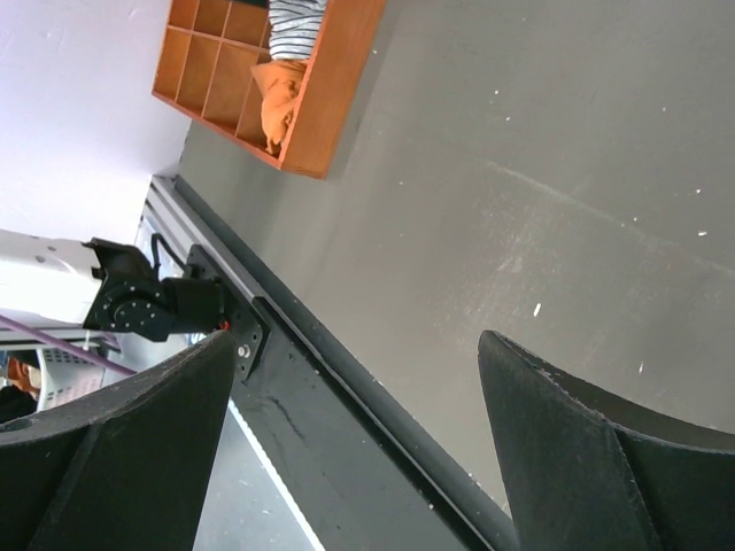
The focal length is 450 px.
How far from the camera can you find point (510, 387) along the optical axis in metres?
0.12

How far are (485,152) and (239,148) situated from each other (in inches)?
12.85

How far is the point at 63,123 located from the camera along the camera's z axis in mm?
604

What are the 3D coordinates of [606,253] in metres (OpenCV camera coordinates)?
(0.129, -0.014, 0.241)

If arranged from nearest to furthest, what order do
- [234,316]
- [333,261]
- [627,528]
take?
1. [627,528]
2. [333,261]
3. [234,316]

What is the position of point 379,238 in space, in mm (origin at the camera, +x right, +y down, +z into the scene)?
(10, -33, 358)

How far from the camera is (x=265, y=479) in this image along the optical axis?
44.5 centimetres

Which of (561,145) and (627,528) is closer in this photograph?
(627,528)

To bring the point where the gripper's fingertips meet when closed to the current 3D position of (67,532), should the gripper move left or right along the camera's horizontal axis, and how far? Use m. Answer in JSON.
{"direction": "left", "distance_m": 0.041}

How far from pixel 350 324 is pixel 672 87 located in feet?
0.86

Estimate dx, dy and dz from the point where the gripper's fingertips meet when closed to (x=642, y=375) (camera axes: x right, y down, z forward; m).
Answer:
(0.143, 0.029, 0.077)

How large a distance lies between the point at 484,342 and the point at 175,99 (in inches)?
20.33

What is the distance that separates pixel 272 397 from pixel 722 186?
0.39m

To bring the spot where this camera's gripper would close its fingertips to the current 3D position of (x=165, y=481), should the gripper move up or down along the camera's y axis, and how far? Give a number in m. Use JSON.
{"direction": "down", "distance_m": 0.023}

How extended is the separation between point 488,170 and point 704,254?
0.13 m

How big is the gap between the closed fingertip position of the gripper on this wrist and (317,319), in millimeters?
266

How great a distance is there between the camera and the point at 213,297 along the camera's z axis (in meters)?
0.49

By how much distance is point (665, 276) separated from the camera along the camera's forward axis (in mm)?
221

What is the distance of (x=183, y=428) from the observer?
0.344ft

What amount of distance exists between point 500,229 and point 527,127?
64 mm

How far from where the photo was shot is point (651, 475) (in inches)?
2.41

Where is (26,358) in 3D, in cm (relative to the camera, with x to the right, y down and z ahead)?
(-55.9, 13.0, 73.0)

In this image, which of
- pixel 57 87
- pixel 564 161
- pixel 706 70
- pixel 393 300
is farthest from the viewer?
pixel 57 87

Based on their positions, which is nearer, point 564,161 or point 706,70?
point 706,70

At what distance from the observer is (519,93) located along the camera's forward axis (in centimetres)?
28.0

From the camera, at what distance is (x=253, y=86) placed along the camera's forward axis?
0.41m

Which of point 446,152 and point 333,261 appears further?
point 333,261
